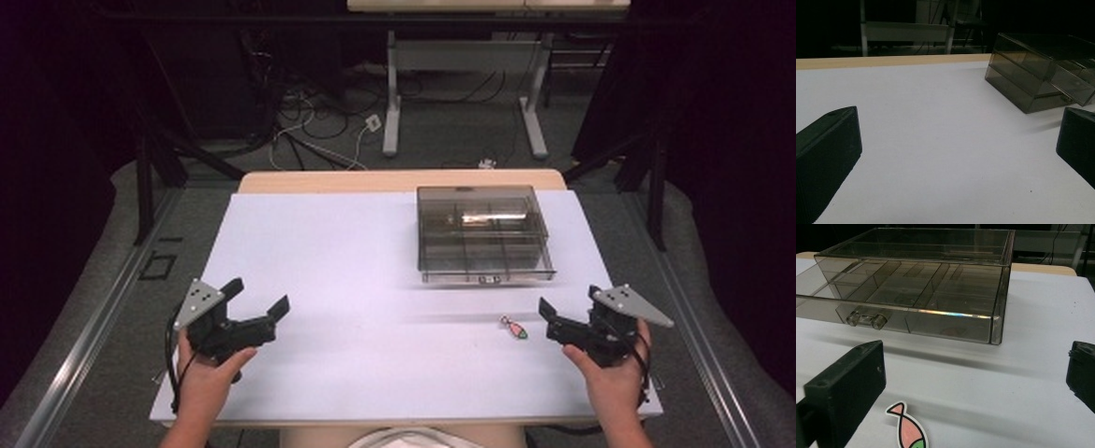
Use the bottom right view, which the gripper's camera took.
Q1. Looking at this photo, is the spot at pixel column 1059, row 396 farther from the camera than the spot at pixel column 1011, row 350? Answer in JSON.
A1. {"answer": false}

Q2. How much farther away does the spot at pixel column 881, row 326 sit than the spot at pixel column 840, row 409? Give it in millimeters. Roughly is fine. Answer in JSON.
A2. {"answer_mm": 114}

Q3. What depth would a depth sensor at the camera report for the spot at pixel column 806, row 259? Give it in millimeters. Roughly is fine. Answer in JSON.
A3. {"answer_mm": 547}

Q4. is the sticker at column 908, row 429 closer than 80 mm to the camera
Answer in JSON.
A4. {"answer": false}

